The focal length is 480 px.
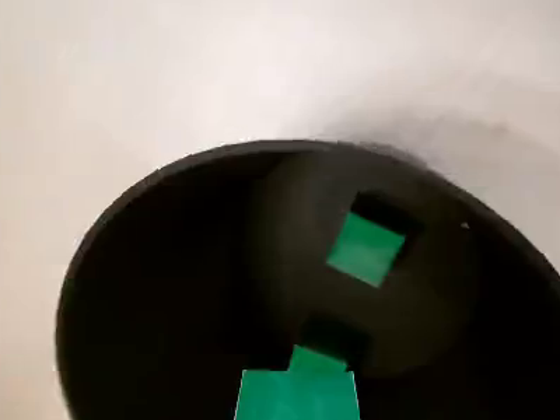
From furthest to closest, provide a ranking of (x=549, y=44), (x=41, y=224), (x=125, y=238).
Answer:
(x=41, y=224) > (x=549, y=44) > (x=125, y=238)

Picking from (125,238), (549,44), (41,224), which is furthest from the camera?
(41,224)

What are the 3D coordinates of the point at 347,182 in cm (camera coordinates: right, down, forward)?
(2.3, -0.9, 17.4)

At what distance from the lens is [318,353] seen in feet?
0.54

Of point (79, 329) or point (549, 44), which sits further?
point (549, 44)

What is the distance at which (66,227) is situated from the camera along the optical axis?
0.674 ft

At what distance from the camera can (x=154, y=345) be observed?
0.15 m

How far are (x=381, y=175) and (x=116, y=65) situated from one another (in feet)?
0.33

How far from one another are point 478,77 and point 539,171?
34 mm

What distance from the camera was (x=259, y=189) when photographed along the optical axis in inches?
7.13

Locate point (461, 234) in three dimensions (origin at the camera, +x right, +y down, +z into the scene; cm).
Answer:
(6.1, 0.9, 17.1)

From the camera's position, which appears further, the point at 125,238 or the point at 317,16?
the point at 317,16

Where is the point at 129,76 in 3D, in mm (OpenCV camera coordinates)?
(-55, -48, 176)

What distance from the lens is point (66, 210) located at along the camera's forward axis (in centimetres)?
20.2

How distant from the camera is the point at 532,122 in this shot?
0.15m

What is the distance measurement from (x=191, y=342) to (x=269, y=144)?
9.8 cm

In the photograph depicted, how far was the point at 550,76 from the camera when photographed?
0.15 m

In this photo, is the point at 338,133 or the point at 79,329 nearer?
the point at 79,329

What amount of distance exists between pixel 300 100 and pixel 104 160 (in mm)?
81

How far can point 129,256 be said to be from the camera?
12.5 centimetres

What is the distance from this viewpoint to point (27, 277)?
0.22 m

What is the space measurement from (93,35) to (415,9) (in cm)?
10.8

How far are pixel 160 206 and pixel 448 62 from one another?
0.318 feet
